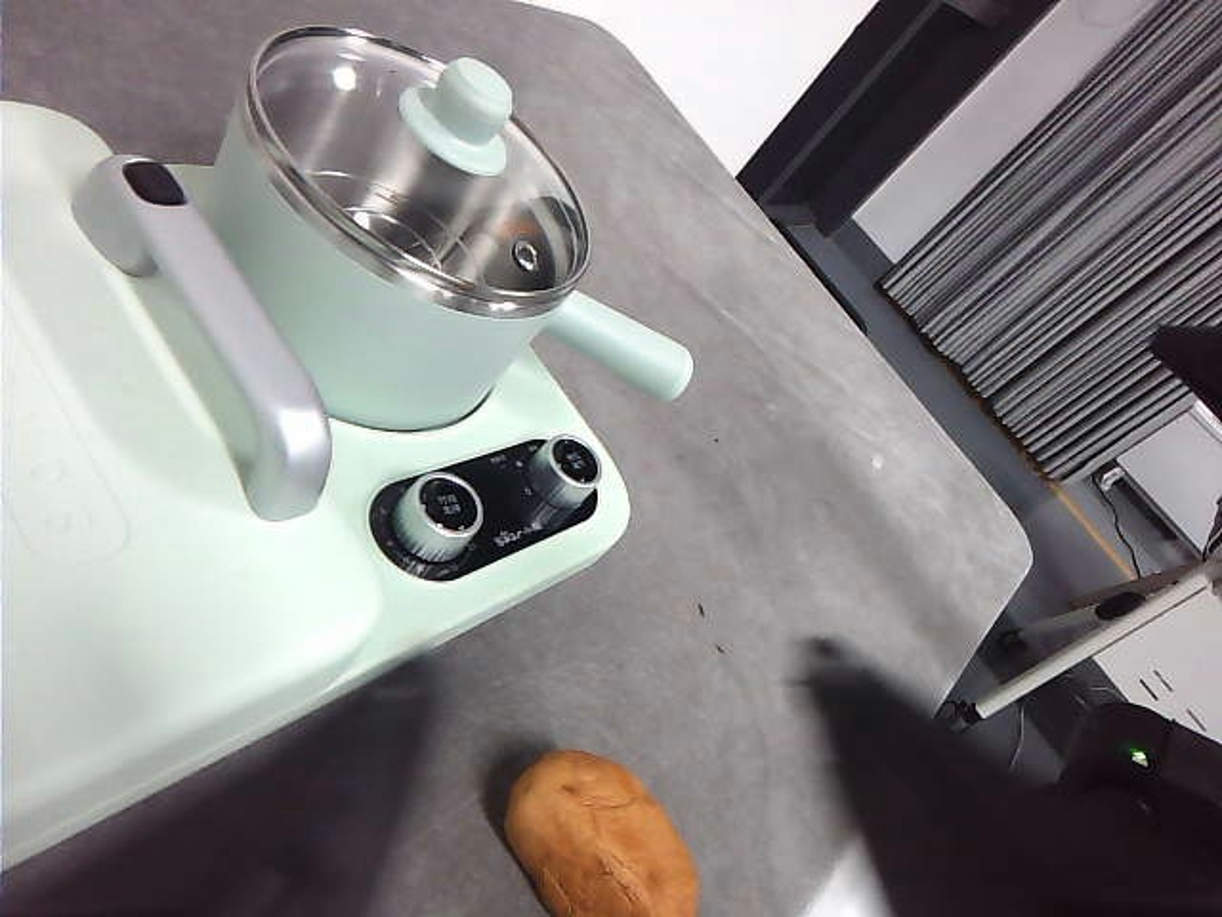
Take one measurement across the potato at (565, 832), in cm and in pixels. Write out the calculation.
Real span ≈ 7.5 cm
Edges: (505, 832), (678, 832)
Span in the image = 678 − 505 = 173 px
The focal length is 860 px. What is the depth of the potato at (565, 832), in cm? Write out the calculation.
Depth = focal length × real span / span in the image = 860 × 7.5 / 173 = 37.3 cm
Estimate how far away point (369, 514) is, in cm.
35.9
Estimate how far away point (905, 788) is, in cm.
8.6
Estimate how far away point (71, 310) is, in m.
0.297
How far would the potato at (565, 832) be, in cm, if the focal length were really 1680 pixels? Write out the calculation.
Depth = focal length × real span / span in the image = 1680 × 7.5 / 173 = 72.8 cm
